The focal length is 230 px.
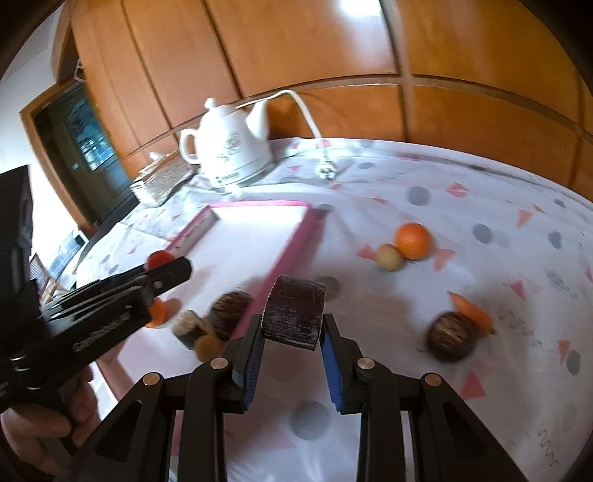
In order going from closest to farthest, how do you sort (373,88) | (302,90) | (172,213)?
(373,88), (302,90), (172,213)

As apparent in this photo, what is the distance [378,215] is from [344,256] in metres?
0.076

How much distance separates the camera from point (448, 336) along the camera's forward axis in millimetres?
132

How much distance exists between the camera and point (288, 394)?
15.3 centimetres

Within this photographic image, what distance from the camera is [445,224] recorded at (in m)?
0.230

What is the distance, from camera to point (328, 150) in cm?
41.2

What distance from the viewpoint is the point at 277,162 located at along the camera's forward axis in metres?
0.472

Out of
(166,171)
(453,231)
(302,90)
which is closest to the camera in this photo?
(453,231)

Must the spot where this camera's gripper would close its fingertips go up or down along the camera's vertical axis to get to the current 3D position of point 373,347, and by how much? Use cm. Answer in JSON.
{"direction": "down", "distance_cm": 3.4}

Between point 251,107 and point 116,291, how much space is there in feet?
1.714

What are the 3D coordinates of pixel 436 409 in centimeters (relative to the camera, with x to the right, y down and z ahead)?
(4.6, 4.7, 4.9)

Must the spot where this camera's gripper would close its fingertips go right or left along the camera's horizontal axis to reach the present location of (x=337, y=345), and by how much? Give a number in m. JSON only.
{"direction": "right", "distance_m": 0.018}

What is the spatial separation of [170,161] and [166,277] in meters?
0.561

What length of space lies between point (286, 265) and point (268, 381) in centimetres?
11.3

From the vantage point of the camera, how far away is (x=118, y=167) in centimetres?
307.2

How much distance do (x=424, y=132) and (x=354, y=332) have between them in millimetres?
381

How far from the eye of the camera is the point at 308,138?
1.507 feet

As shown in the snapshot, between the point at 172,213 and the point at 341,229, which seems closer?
the point at 341,229

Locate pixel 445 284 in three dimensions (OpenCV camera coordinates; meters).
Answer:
(0.149, 0.025, 0.183)

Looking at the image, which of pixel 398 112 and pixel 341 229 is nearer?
pixel 341 229

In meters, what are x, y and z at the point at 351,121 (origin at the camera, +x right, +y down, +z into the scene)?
(0.121, -0.274, 0.385)

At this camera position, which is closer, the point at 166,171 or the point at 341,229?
the point at 341,229

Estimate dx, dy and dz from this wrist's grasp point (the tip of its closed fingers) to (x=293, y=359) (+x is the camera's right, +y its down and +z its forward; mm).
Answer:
(1, 46, 44)

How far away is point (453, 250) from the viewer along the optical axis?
20.4 cm

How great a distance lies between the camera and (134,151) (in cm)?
92.0

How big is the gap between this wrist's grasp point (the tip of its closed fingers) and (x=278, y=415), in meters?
0.083

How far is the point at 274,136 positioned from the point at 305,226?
0.364 metres
